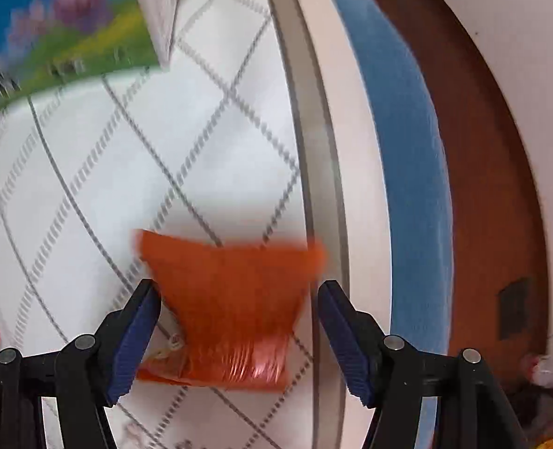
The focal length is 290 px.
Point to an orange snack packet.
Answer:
[231, 313]

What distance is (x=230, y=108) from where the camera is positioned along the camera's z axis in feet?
0.468

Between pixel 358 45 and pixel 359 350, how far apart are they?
164mm

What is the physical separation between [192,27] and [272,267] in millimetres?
156

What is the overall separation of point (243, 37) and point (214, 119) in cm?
6.0

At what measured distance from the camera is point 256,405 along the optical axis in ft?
0.417

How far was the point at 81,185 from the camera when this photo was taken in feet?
0.436

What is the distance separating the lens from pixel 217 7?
151 mm

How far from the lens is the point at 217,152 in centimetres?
14.0

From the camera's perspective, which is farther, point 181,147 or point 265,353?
point 181,147

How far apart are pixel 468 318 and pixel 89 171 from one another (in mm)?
1039

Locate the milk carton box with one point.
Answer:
[21, 42]

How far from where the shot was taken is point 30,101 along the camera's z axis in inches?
5.44

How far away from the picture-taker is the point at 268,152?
0.141 m

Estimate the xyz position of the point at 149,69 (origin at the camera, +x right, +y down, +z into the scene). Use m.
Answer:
(-0.075, -0.094, 0.144)

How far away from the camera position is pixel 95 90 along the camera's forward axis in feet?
0.462

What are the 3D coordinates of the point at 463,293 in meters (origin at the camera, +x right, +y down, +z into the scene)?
(0.624, 0.232, 0.788)

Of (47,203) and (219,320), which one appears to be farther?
(47,203)

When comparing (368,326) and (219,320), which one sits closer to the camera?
(368,326)
